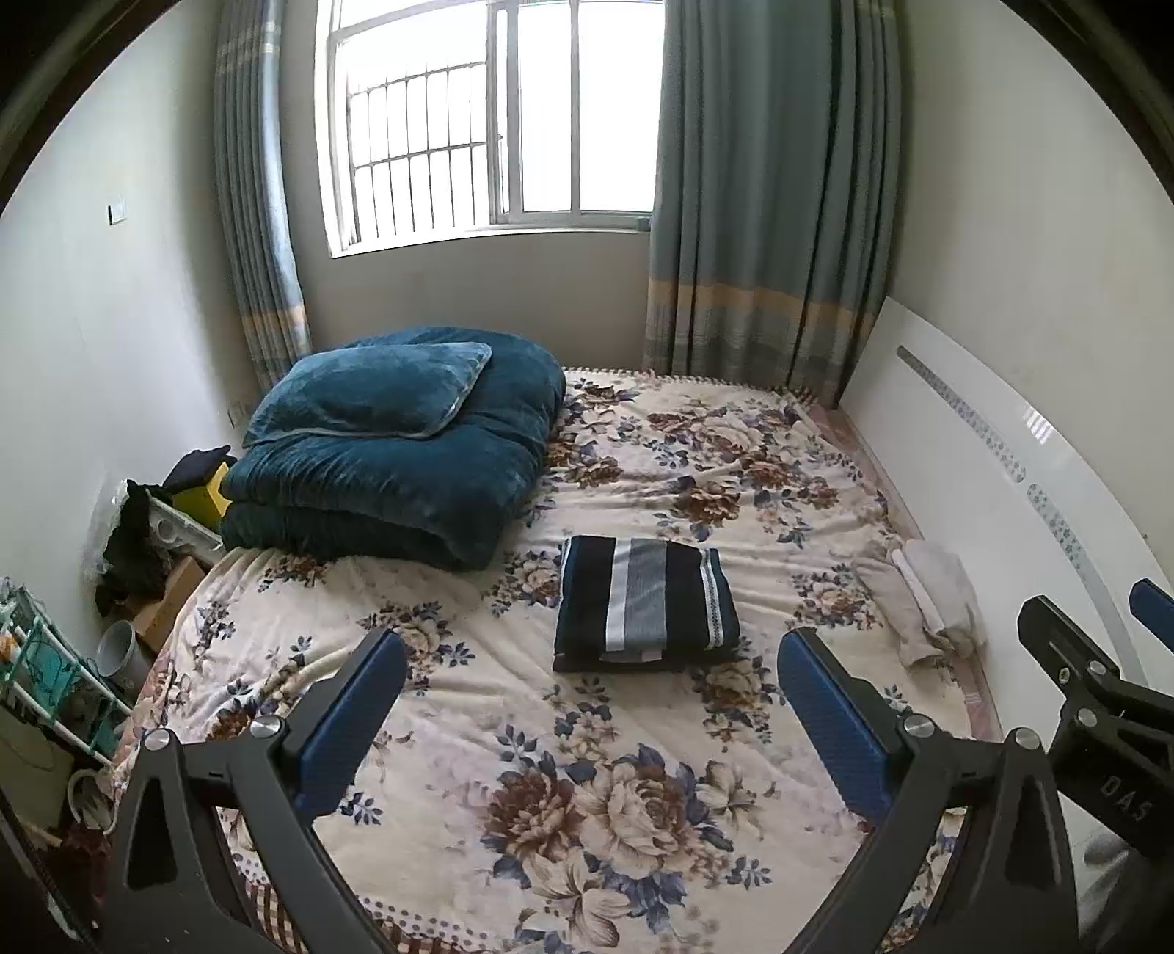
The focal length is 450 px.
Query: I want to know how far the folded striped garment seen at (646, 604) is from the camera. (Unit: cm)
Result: From the viewpoint of this photo, the folded striped garment seen at (646, 604) is 70.6 centimeters away.
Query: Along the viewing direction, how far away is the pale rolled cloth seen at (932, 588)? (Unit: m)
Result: The pale rolled cloth seen at (932, 588) has a depth from the camera of 0.686 meters.
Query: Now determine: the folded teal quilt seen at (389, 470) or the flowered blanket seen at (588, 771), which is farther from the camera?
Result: Of the folded teal quilt seen at (389, 470) and the flowered blanket seen at (588, 771), the one with the larger depth is the folded teal quilt.
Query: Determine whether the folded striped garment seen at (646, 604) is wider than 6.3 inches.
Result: yes
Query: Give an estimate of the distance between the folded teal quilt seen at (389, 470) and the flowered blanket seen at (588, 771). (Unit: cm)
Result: Straight-line distance, the folded teal quilt seen at (389, 470) to the flowered blanket seen at (588, 771): 60.8 centimeters.
